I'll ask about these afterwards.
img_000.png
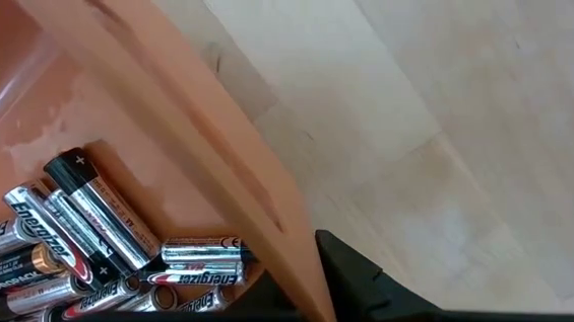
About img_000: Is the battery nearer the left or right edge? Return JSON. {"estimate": "left"}
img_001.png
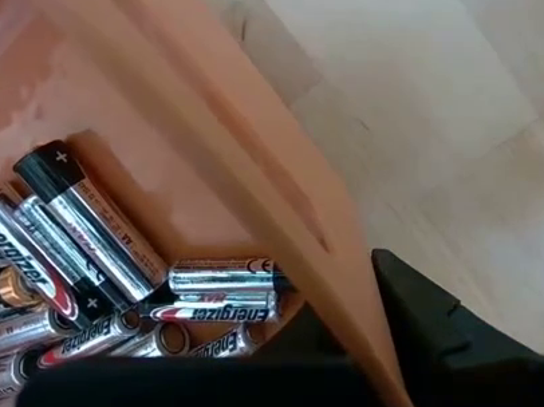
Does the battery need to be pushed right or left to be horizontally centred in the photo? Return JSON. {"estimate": "right"}
